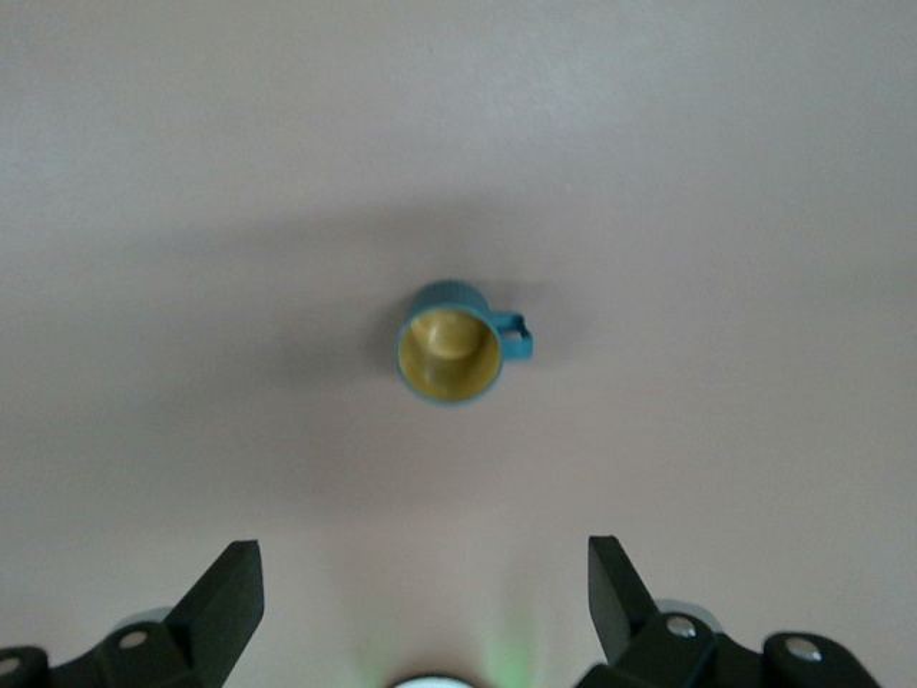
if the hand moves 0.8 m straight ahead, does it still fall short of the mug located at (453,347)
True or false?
false
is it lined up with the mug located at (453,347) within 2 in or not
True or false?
true
